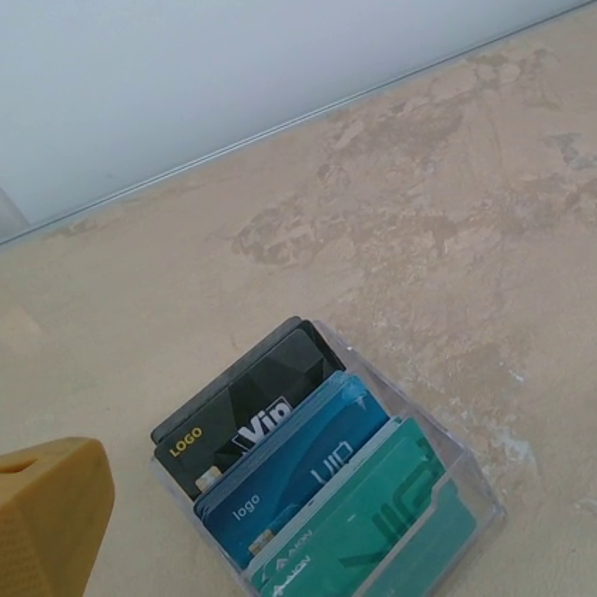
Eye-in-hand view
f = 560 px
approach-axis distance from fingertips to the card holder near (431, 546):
9 centimetres
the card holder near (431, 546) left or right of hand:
right
